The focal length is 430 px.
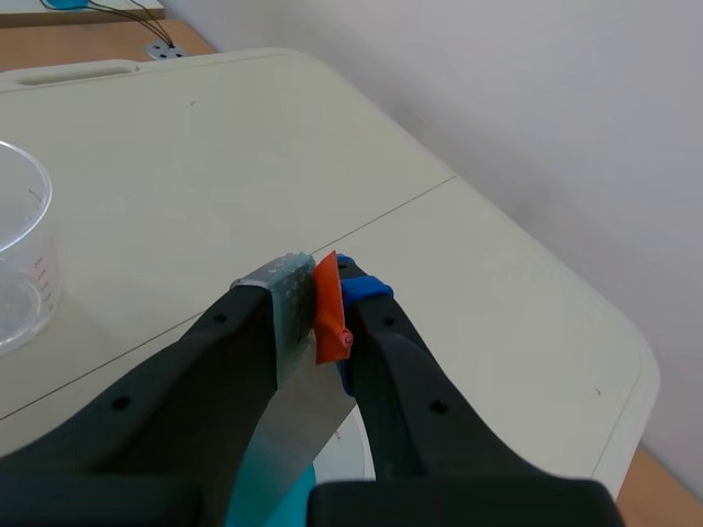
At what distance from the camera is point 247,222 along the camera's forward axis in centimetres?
33.9

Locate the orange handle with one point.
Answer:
[327, 313]

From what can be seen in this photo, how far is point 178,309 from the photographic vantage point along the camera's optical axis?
0.910 feet

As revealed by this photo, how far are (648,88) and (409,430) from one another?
514 mm

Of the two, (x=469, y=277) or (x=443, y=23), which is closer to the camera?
(x=469, y=277)

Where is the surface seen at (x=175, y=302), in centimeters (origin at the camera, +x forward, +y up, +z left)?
(28.0, -2.7, 12.0)

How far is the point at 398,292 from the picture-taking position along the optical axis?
0.34 meters

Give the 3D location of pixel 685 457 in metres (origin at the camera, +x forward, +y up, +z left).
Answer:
(0.584, -0.271, -0.451)

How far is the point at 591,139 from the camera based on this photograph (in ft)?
1.60

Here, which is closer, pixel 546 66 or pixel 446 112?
pixel 546 66

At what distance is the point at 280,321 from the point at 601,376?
34.5 cm

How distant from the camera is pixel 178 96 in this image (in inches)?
15.84

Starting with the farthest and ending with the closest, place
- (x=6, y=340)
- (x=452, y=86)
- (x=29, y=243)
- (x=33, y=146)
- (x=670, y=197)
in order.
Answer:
1. (x=452, y=86)
2. (x=670, y=197)
3. (x=33, y=146)
4. (x=6, y=340)
5. (x=29, y=243)

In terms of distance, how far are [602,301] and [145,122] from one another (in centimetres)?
45.3

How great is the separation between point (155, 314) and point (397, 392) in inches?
9.54

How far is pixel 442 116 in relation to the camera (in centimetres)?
60.2

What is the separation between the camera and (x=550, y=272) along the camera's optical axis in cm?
41.7

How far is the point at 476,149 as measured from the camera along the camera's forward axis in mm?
589
